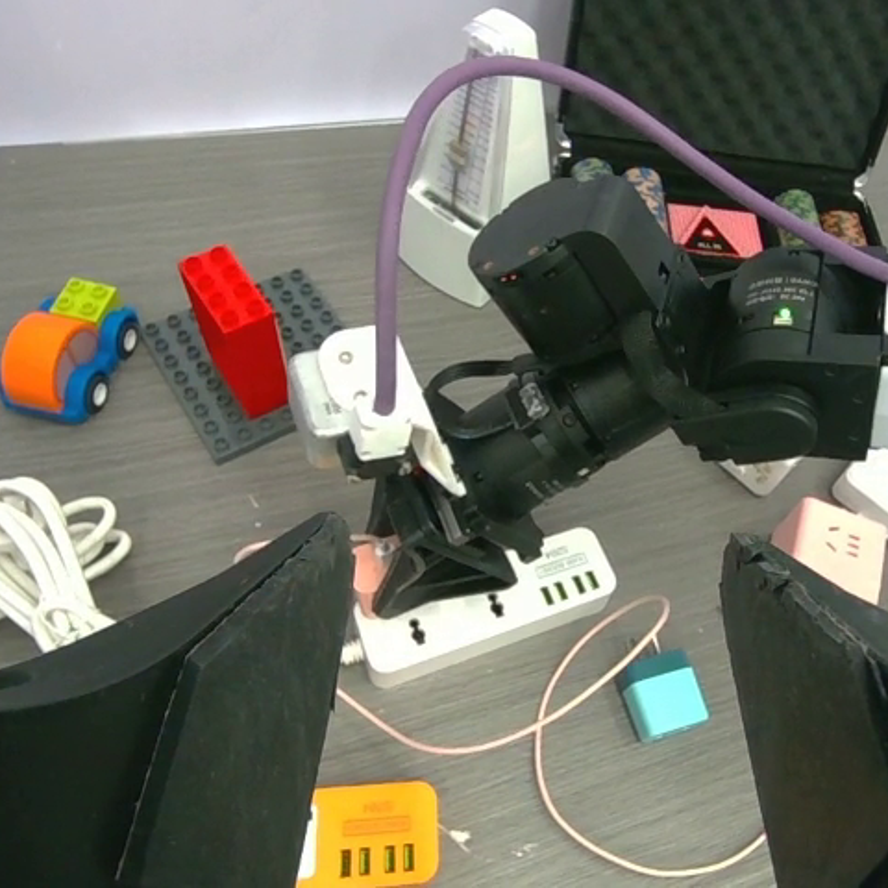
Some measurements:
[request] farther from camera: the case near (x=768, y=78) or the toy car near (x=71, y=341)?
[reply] the case
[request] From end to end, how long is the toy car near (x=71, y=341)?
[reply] 3.9 inches
